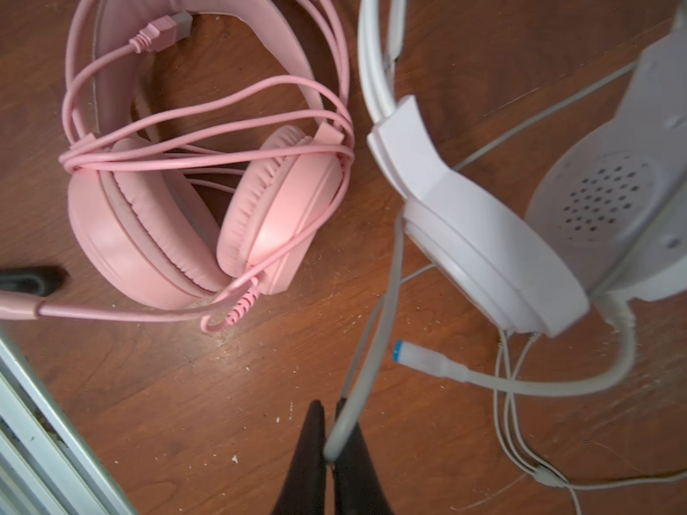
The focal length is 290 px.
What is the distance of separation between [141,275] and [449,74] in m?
0.264

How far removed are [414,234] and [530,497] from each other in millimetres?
363

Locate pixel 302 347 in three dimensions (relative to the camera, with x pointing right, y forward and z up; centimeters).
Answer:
(-3.8, 26.7, -7.8)

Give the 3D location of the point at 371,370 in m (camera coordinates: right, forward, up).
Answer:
(0.008, 0.093, -0.033)

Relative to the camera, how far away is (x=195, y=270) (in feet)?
0.518

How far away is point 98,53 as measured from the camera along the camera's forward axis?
6.42 inches

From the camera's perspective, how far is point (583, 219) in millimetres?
175

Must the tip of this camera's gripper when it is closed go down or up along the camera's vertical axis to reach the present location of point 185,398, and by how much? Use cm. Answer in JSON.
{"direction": "down", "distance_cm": 7.2}

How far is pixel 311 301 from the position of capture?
0.260 metres

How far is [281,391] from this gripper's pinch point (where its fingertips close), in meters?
0.197

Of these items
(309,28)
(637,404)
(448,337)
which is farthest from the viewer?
(637,404)

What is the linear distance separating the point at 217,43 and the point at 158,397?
0.284 meters

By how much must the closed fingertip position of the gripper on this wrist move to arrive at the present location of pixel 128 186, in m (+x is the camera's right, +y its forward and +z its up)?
(-0.100, 0.042, 0.081)

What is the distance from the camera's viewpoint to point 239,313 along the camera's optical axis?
0.184m

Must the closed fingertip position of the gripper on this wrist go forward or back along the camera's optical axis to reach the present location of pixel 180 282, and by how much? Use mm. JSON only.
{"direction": "forward", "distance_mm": 61}

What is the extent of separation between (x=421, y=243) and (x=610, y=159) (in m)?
0.123

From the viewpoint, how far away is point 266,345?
0.858ft

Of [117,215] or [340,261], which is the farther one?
[340,261]

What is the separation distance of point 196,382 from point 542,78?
394 millimetres

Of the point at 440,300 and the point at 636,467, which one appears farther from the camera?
the point at 636,467

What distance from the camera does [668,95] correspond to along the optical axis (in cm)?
15.2

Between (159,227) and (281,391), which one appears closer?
(159,227)

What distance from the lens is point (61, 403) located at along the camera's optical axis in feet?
0.801

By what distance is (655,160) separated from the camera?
149mm

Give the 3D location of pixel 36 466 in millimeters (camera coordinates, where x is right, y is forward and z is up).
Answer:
(-277, 250, -177)

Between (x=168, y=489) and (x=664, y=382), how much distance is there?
0.523 m

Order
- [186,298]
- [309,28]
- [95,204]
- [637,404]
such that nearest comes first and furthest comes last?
[95,204] < [186,298] < [309,28] < [637,404]
